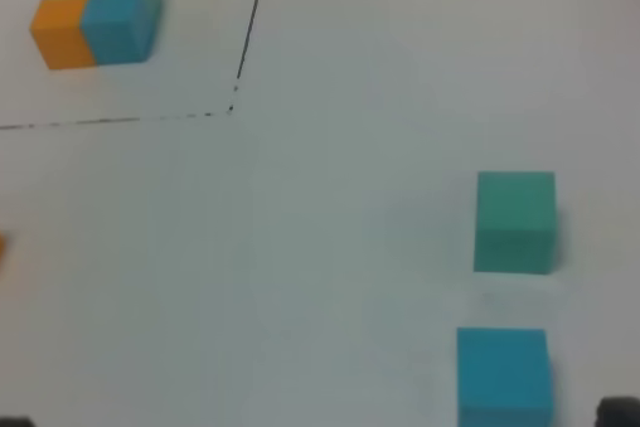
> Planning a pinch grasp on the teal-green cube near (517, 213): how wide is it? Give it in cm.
4 centimeters
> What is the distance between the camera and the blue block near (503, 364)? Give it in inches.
14 inches
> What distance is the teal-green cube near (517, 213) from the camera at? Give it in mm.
405 millimeters
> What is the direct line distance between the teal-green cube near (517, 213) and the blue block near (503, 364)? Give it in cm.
9 centimeters
